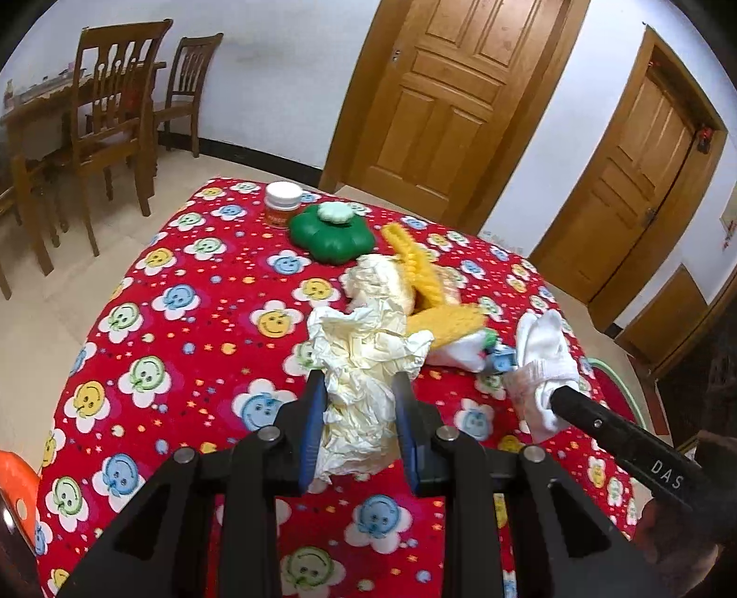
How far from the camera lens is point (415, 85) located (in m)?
1.306

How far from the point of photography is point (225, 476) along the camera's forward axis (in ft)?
0.197

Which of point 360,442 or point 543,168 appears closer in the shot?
point 360,442

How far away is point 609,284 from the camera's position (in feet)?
5.471

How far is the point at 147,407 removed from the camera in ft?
0.442

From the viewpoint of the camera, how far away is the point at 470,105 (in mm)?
1298

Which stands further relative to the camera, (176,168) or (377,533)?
(176,168)

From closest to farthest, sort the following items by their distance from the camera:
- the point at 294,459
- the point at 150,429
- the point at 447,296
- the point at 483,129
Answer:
1. the point at 294,459
2. the point at 150,429
3. the point at 447,296
4. the point at 483,129

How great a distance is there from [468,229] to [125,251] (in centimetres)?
176.4

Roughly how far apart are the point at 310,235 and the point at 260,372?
0.503 ft

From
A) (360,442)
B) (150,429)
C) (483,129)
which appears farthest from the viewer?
(483,129)

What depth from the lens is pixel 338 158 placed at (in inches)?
60.73

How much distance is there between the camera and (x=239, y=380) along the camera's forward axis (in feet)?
0.571

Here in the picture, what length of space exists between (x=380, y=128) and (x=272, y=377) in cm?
173.4

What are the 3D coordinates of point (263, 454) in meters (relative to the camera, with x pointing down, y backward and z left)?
(0.042, -0.065, 0.028)

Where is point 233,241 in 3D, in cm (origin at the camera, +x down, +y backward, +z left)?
(-6.0, -26.9, 13.8)

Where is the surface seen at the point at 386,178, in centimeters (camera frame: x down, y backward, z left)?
(-76.5, -171.6, -11.8)

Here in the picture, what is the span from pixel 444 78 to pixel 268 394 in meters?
1.760

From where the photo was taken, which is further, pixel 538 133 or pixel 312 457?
pixel 538 133

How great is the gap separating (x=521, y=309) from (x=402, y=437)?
1.087ft

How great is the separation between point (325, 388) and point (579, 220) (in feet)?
6.825

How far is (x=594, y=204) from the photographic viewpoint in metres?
1.400

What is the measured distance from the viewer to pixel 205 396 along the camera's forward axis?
0.158 metres
